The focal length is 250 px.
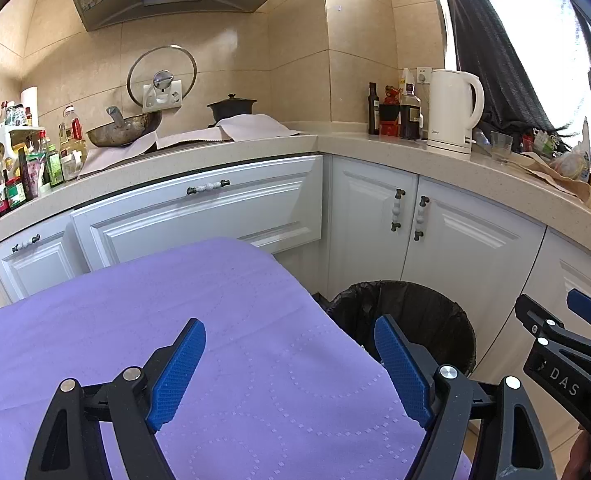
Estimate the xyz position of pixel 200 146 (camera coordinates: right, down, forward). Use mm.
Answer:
(-261, -262, 631)

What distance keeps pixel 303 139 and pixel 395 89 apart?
1.687 feet

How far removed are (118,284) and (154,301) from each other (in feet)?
0.349

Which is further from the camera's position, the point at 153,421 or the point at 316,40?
the point at 316,40

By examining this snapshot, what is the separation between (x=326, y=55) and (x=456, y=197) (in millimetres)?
737

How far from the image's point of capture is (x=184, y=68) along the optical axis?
2.890ft

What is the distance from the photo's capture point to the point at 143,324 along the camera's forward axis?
0.280 m

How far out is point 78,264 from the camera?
1.696ft

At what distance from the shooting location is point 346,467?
0.135 m

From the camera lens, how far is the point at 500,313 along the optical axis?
422mm

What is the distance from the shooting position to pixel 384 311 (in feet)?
1.562

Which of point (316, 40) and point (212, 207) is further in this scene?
point (316, 40)

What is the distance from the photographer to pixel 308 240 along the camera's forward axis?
913 mm

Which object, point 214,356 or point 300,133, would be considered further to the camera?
point 300,133

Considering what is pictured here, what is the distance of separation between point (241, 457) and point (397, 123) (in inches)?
44.37

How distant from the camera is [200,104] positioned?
1.037 meters

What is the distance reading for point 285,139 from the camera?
74.1 centimetres

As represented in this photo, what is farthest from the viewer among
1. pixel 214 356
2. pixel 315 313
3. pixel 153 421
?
pixel 315 313

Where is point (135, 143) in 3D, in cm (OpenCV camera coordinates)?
(-50.7, -31.9, 65.0)

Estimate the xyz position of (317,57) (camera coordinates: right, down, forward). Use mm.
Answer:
(93, -749, 835)

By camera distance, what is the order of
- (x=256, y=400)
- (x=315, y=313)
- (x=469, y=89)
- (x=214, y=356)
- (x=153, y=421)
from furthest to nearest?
(x=469, y=89) > (x=315, y=313) > (x=214, y=356) > (x=256, y=400) > (x=153, y=421)

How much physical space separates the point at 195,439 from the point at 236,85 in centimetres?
135.3

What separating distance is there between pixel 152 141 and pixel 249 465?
751 mm
